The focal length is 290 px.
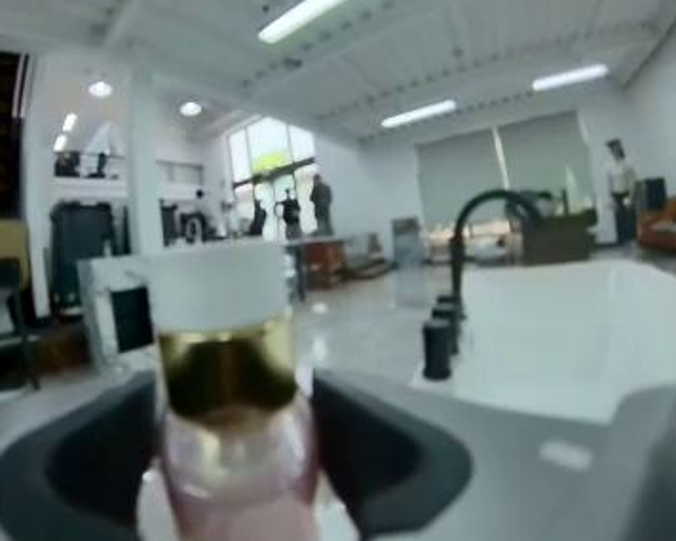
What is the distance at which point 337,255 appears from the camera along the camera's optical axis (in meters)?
4.550

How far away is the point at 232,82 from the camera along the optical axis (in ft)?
9.475

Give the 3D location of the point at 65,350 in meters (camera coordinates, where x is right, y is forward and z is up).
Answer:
(-1.836, 1.398, -0.658)

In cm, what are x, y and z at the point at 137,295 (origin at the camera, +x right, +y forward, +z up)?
(-125.8, 153.7, -19.7)

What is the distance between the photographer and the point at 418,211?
6.063 meters

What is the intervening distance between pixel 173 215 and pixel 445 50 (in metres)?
3.857

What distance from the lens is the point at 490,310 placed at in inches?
30.93

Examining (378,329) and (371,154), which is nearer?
(378,329)

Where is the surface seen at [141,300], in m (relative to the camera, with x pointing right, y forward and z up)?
(-1.247, 1.566, -0.237)

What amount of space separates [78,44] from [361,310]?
3830 millimetres

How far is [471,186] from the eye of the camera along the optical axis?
5.780m

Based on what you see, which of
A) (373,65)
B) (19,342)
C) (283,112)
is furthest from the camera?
(283,112)

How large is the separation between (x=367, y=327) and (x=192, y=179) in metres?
5.442

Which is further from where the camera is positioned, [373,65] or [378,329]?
[373,65]

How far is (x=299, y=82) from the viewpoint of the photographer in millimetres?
3347

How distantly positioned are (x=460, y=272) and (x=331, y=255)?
371.5 cm

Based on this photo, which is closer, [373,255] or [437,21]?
[437,21]

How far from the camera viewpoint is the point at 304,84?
3.416 m

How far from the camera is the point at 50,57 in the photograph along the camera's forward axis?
3.833 ft

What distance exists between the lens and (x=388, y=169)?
240.37 inches

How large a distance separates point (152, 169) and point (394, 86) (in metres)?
3.691

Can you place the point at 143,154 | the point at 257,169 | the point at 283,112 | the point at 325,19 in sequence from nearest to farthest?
1. the point at 143,154
2. the point at 325,19
3. the point at 283,112
4. the point at 257,169

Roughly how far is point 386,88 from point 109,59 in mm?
3759
